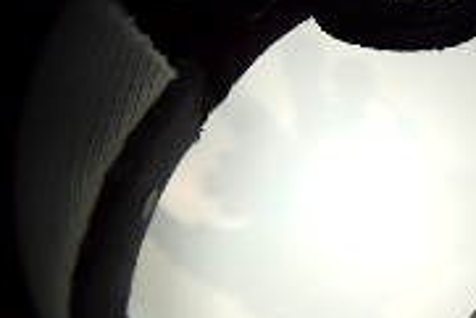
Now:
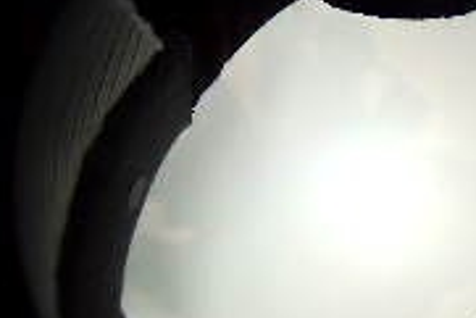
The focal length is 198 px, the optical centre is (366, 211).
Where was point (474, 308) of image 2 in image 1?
[444, 316]
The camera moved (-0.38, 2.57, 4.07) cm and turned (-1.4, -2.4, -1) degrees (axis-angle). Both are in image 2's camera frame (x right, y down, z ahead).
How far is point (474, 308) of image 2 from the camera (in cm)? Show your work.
Same point in image 1: (444, 316)
Lens distortion: too large to triangulate
Depth: about 14.7 cm
